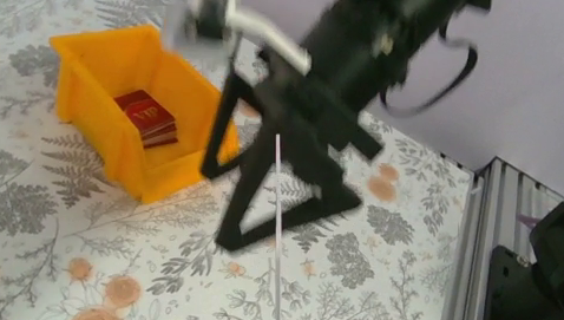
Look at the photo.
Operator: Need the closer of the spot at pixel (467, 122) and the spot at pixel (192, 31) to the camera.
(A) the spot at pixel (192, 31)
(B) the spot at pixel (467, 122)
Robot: (A) the spot at pixel (192, 31)
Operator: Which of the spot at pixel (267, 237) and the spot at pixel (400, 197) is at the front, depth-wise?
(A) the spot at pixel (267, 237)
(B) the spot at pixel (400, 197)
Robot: (A) the spot at pixel (267, 237)
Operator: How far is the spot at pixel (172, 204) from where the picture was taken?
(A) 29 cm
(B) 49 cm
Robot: (B) 49 cm
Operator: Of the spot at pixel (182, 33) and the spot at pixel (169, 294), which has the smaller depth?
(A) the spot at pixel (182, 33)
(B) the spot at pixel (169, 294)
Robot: (A) the spot at pixel (182, 33)
